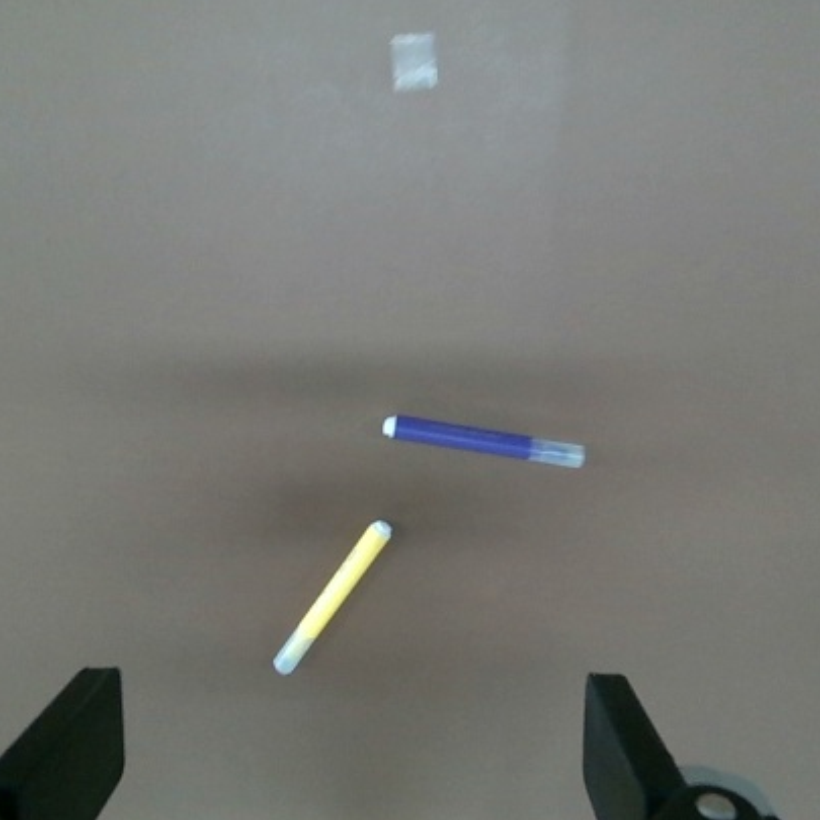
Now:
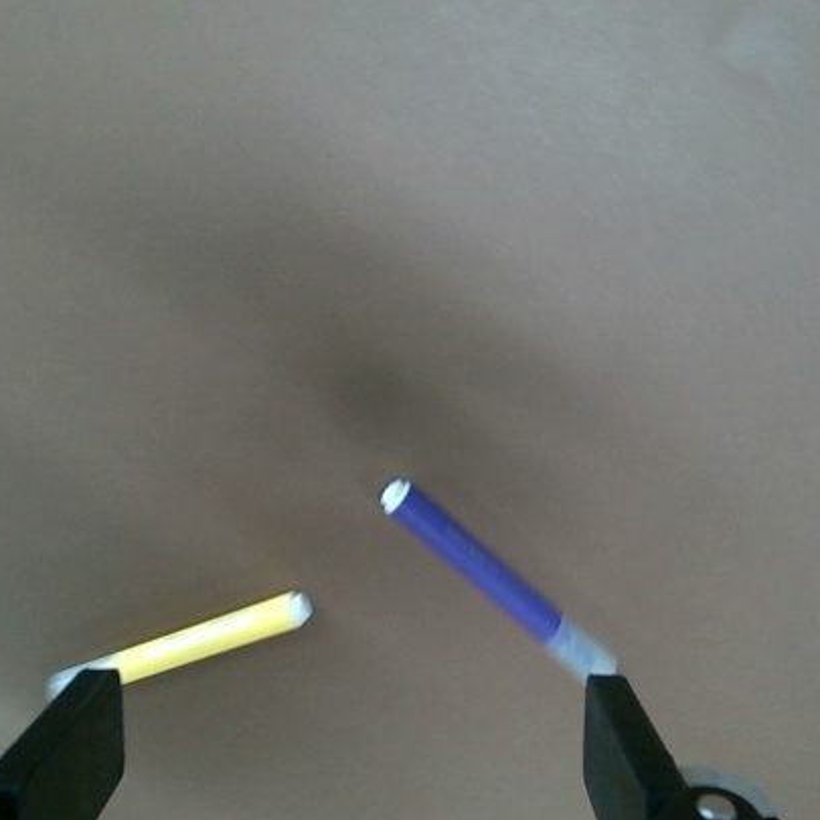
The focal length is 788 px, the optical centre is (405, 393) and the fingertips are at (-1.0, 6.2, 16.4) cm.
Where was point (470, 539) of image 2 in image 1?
[448, 424]
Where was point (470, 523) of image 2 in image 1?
[443, 416]
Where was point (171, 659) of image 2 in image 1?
[329, 606]
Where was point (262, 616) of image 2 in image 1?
[364, 548]
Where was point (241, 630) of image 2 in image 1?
[358, 561]
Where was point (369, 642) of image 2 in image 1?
[436, 525]
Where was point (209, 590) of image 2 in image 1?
[331, 551]
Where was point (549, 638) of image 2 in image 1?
[529, 454]
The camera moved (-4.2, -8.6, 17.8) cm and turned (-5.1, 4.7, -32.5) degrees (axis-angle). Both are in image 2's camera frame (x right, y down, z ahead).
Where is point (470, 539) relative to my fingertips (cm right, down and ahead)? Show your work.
Match in image 1: (448, 424)
Lens distortion: small
Without the rotation = (448, 424) rotated by (5.1, -4.7, 32.5) degrees = (383, 358)
Parallax in y = 358 - 539 = -181 px
Pixels from centre = 358 - 393 = -35 px
Depth = (focal length · move down - pixels from centre · move ahead) / parallax = (788 · (-8.6) - (-35) · 17.8) / (-181) = (-6776.8 - (-623)) / (-181) = -6153.8 / (-181) = 34.0 cm
Right of the camera = (x - centre x) · depth / focal length = (470 - 405) · 34.0 / 788 = 2.8 cm
Down from the camera = (y - centre y) · depth / focal length = (539 - 393) · 34.0 / 788 = 6.3 cm
Offset = (right, down, depth) - fingertips = (2.8, 6.3, 34.0) - (-1.0, 6.2, 16.4) = (3.8, 0.1, 17.6) cm
Between the fingers? no
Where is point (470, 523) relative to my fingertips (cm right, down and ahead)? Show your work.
Match in image 1: (443, 416)
Lens distortion: small
Without the rotation = (443, 416) rotated by (5.1, -4.7, 32.5) degrees = (383, 348)
Parallax in y = 348 - 523 = -175 px
Pixels from centre = 348 - 393 = -45 px
Depth = (focal length · move down - pixels from centre · move ahead) / parallax = (788 · (-8.6) - (-45) · 17.8) / (-175) = (-6776.8 - (-801)) / (-175) = -5975.8 / (-175) = 34.1 cm
Right of the camera = (x - centre x) · depth / focal length = (470 - 405) · 34.1 / 788 = 2.8 cm
Down from the camera = (y - centre y) · depth / focal length = (523 - 393) · 34.1 / 788 = 5.6 cm
Offset = (right, down, depth) - fingertips = (2.8, 5.6, 34.1) - (-1.0, 6.2, 16.4) = (3.8, -0.6, 17.7) cm
Between the fingers? no
